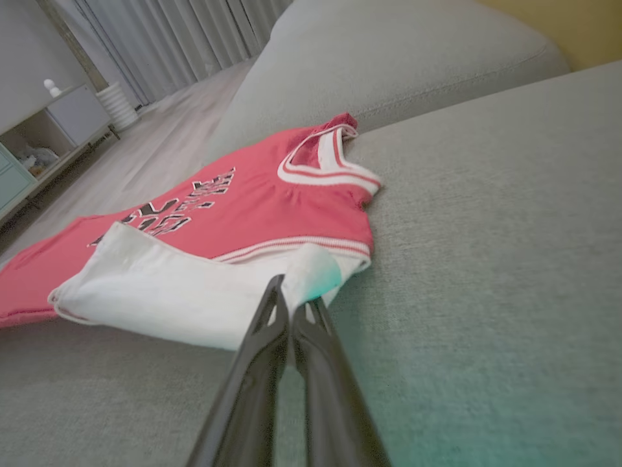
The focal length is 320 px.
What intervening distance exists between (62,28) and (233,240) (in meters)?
3.54

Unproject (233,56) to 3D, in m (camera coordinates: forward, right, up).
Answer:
(3.334, -0.791, 1.791)

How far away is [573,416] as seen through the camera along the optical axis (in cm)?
9.8

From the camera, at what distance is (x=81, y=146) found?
2337mm

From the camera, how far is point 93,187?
196.0 centimetres

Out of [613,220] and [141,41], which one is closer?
[613,220]

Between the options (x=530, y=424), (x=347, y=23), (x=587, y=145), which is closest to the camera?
(x=530, y=424)

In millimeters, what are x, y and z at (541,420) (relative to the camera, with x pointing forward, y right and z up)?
(100, 74, -60)

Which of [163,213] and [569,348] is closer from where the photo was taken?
[569,348]

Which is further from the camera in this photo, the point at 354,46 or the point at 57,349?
the point at 354,46

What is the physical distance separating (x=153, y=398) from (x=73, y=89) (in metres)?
3.06

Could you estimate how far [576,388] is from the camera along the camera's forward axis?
104mm

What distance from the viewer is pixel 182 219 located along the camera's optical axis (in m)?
0.25

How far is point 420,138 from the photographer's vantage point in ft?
0.86

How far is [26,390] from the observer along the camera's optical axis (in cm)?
18.6

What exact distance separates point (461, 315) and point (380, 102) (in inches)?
15.05

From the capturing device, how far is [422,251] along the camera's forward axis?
0.542ft

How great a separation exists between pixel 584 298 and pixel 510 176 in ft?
0.28

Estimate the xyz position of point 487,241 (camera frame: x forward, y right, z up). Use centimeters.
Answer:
(15.7, 8.3, -0.4)

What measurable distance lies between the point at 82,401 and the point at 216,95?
9.046 feet

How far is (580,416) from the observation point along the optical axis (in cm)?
9.8

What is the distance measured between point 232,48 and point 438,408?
3808mm

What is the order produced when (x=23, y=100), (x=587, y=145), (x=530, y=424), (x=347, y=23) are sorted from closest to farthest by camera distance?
(x=530, y=424) < (x=587, y=145) < (x=347, y=23) < (x=23, y=100)
